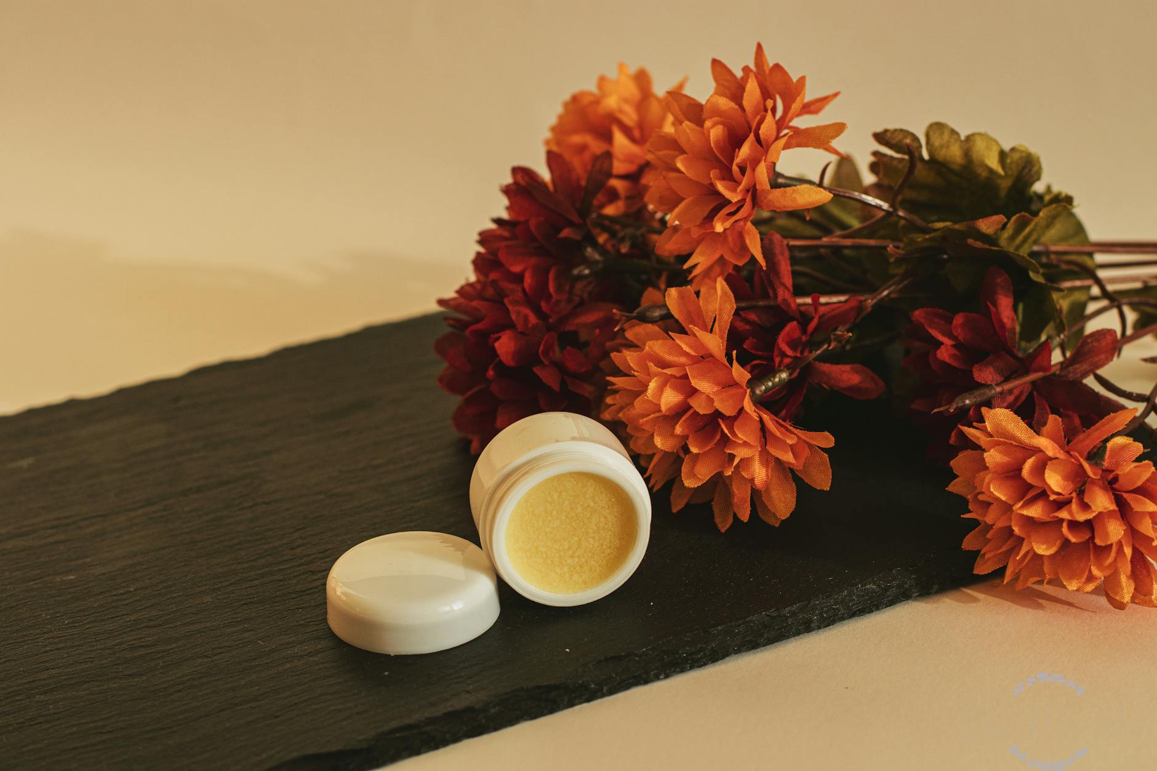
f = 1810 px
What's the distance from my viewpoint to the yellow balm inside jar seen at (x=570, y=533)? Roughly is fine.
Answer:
Estimated at 40 centimetres.
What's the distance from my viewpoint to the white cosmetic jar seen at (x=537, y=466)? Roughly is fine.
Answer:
Estimated at 39 centimetres.
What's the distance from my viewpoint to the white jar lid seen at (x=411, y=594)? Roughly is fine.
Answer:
Estimated at 39 centimetres.
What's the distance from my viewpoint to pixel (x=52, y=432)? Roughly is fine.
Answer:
Estimated at 52 centimetres.
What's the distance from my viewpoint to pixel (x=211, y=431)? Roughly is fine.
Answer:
Estimated at 51 centimetres.
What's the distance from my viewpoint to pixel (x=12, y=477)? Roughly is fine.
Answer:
Estimated at 49 centimetres.
